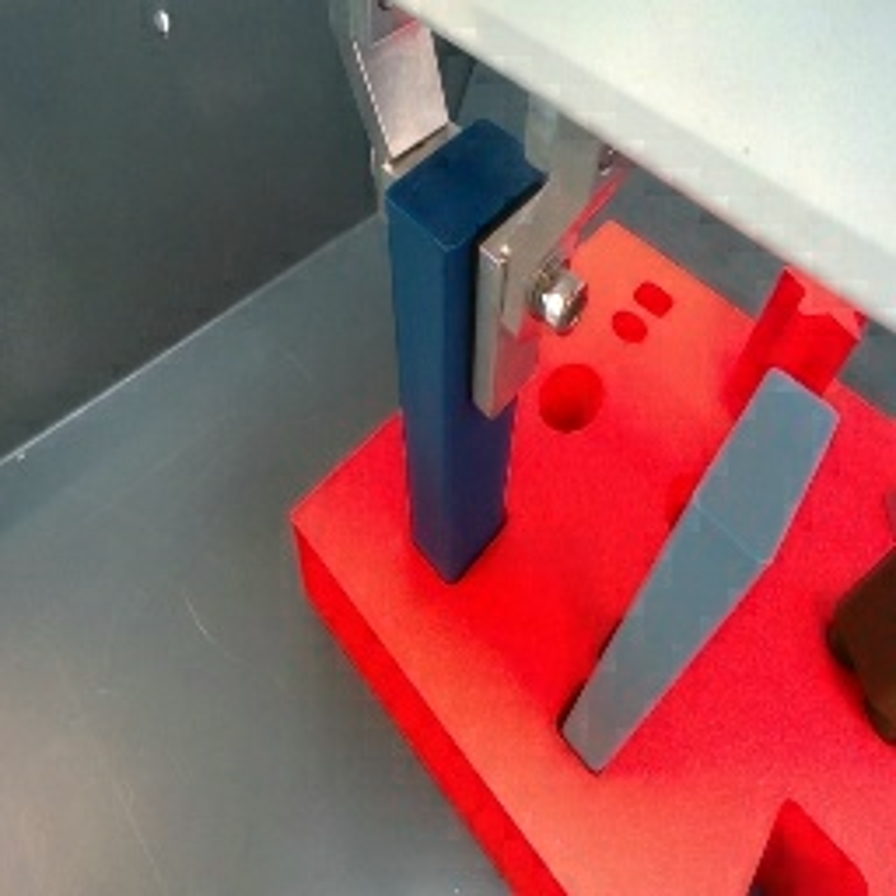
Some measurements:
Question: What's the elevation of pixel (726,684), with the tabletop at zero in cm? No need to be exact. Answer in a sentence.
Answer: It's 5 centimetres up.

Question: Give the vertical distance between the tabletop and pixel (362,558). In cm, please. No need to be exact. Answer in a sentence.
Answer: It's 5 centimetres up.

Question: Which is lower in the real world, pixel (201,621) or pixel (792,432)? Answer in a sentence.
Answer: It's pixel (201,621).

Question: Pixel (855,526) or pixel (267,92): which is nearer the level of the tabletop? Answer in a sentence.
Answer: Pixel (855,526) is lower.

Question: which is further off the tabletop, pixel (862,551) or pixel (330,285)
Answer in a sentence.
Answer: Pixel (862,551) is higher.

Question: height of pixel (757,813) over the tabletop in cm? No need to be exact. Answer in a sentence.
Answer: Its height is 5 centimetres.

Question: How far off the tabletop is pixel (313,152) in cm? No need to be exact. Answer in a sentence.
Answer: It's 4 centimetres up.

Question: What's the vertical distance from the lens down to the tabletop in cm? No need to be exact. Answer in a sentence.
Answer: The camera is at 23 centimetres.

